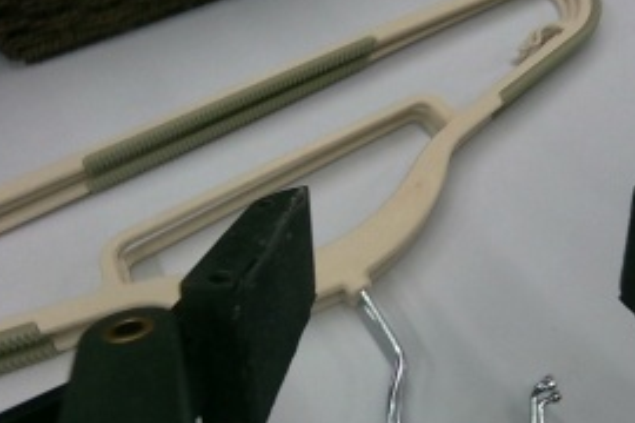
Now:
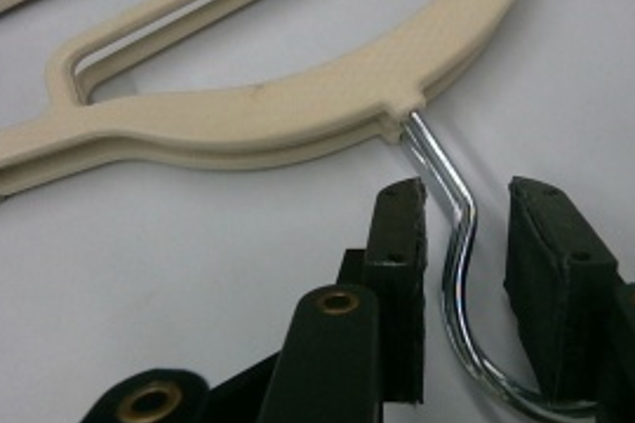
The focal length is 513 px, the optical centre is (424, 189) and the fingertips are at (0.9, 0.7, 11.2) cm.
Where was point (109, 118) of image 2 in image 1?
[145, 293]
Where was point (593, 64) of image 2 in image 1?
[486, 252]
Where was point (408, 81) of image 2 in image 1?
[358, 269]
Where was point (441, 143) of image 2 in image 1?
[382, 309]
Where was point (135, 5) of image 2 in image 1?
[166, 206]
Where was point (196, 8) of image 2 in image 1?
[209, 208]
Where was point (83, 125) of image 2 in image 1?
[126, 298]
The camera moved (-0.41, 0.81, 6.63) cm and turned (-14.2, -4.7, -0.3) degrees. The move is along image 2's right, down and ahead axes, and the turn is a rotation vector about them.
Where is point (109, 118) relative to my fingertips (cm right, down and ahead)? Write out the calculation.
In image 1: (145, 293)
Lens distortion: small
Corrected for the turn = (145, 293) rotated by (14.2, 4.7, 0.3) degrees = (202, 162)
Shift in x = 202 − 109 = 93 px
Pixels from centre = 202 − 424 = -222 px
Depth = (focal length × move right − pixels from centre × move ahead) / shift = (513 × (-0.41) − (-222) × 6.63) / 93 = (-210.33 − (-1471.86)) / 93 = 1261.53 / 93 = 13.6 cm
Right of the camera = (x − centre x) × depth / focal length = (109 − 424) × 13.6 / 513 = -8.4 cm
Down from the camera = (y − centre y) × depth / focal length = (118 − 189) × 13.6 / 513 = -1.9 cm
From the fingertips = (right, down, depth) − fingertips = (-8.4, -1.9, 13.6) − (0.9, 0.7, 11.2) = (-9.3, -2.6, 2.4) cm
Between the fingers? no
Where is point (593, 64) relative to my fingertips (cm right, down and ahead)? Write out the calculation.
In image 1: (486, 252)
Lens distortion: small
Corrected for the turn = (486, 252) rotated by (14.2, 4.7, 0.3) degrees = (529, 125)
Shift in x = 529 − 593 = -64 px
Pixels from centre = 529 − 424 = 105 px
Depth = (focal length × move right − pixels from centre × move ahead) / shift = (513 × (-0.41) − 105 × 6.63) / (-64) = (-210.33 − 696.15) / (-64) = -906.48 / (-64) = 14.2 cm
Right of the camera = (x − centre x) × depth / focal length = (593 − 424) × 14.2 / 513 = 4.7 cm
Down from the camera = (y − centre y) × depth / focal length = (64 − 189) × 14.2 / 513 = -3.5 cm
From the fingertips = (right, down, depth) − fingertips = (4.7, -3.5, 14.2) − (0.9, 0.7, 11.2) = (3.8, -4.2, 3.0) cm
Between the fingers? no
